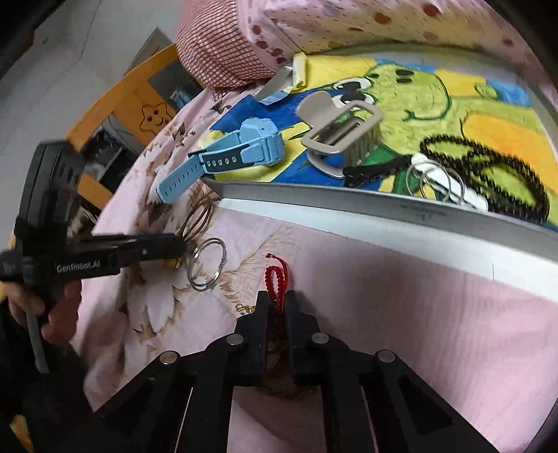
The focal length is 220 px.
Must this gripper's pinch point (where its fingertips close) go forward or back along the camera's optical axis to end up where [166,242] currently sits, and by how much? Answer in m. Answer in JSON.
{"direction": "forward", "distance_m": 0.029}

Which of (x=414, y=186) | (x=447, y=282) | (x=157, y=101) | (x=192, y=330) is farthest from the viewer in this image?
(x=157, y=101)

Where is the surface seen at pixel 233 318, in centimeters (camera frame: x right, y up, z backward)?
(-2.6, -4.8, -12.8)

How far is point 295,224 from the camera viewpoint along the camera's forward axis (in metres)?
0.142

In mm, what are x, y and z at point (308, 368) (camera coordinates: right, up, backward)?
(12, -45, -67)

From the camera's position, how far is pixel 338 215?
12.9cm

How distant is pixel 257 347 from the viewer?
7.8cm

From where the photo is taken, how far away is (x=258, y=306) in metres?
0.106

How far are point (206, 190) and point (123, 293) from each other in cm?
15.3

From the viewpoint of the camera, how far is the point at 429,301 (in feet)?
0.269

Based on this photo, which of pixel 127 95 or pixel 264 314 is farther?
pixel 127 95

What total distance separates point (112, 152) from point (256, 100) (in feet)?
6.128

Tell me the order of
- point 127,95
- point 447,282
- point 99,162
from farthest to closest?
point 99,162
point 127,95
point 447,282

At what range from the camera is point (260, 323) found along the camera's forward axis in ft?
0.303

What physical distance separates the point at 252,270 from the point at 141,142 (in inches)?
18.11

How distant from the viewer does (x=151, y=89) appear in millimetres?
350

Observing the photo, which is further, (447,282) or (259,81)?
(259,81)

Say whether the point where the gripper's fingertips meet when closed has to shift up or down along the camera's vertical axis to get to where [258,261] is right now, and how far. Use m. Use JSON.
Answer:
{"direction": "up", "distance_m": 0.024}

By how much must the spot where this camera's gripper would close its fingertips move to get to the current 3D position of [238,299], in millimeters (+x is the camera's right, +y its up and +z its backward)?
(-25, 0, -5)

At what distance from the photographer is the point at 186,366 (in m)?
0.067

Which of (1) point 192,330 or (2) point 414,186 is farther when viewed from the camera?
(1) point 192,330

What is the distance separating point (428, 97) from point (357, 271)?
0.612 feet

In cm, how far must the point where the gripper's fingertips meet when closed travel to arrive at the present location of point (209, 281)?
5.7

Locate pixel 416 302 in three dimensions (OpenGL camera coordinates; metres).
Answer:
(0.069, -0.029, -0.086)

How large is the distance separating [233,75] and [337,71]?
0.212m

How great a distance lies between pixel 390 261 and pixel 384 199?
0.034 metres

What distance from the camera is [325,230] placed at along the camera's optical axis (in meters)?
0.129
